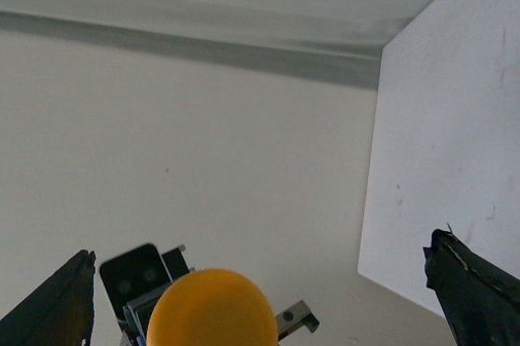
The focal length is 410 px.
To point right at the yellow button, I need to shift 0.008 m left and 0.023 m down.
